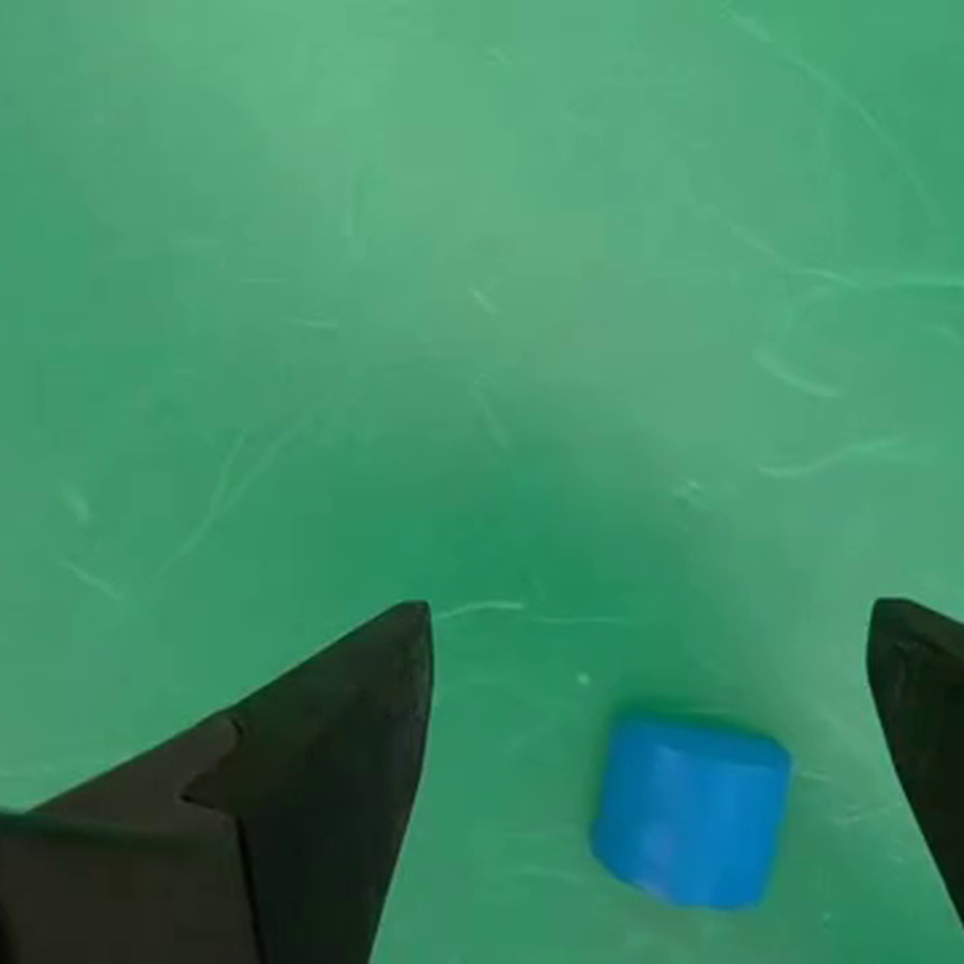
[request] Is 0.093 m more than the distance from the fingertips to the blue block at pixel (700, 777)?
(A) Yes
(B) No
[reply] A
